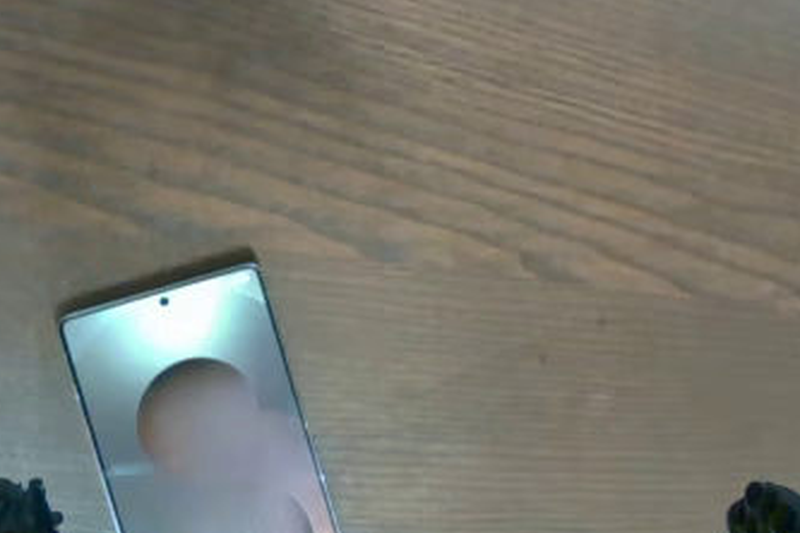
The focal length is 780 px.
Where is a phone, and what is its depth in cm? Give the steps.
Position in the image: (183, 385)
Edges: (116, 519), (316, 458)
Apparent size = sqrt((316 - 116)**2 + (519 - 458)**2) = 209 px
Real size ~ 7.5 cm
Distance from the camera = focal length * real size / apparent size = 780 * 7.5 / 209 = 28.0 cm
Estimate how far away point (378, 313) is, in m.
0.333
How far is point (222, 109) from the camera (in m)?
0.315
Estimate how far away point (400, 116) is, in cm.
34.8
